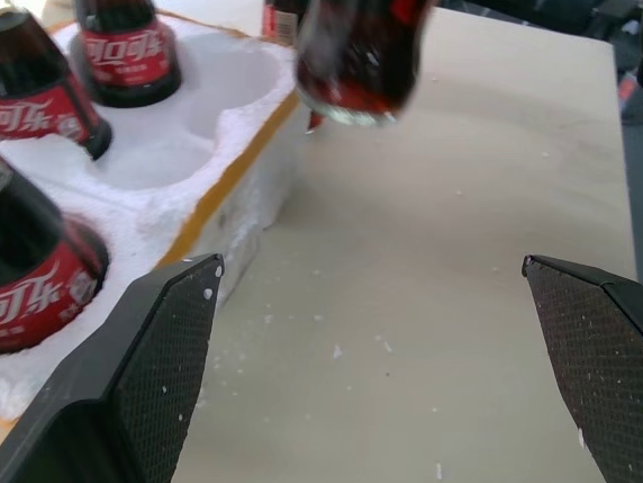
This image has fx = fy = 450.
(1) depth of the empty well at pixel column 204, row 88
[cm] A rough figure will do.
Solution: About 30 centimetres.
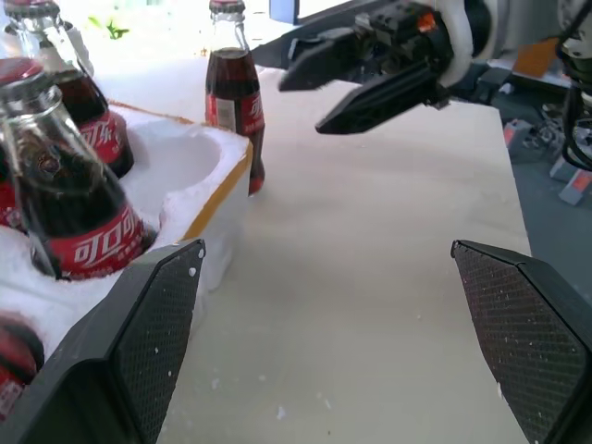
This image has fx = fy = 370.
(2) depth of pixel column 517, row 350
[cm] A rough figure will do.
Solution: About 7 centimetres.
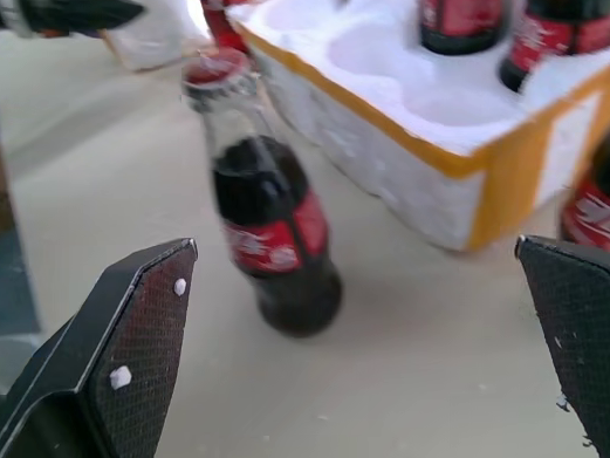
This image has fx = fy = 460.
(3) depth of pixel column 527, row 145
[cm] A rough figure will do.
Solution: About 24 centimetres.
